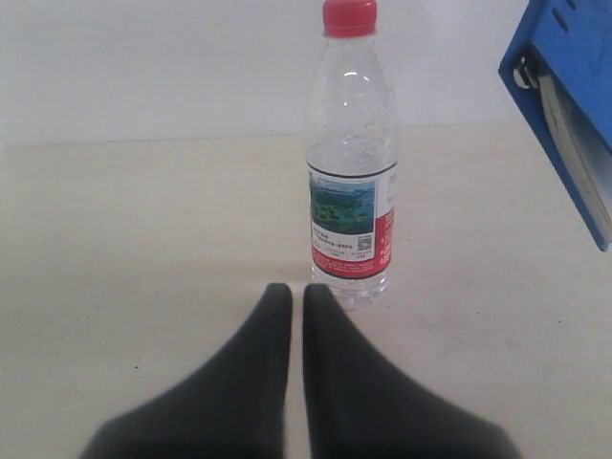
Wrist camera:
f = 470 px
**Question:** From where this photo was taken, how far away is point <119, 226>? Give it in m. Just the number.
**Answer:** 0.530

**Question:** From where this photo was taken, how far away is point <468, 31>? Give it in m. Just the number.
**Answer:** 0.628

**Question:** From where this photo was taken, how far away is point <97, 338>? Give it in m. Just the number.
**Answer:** 0.388

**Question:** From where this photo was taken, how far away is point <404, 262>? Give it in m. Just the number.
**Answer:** 0.441

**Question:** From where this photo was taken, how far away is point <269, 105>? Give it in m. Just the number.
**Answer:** 0.686

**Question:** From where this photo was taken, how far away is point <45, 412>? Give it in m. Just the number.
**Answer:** 0.331

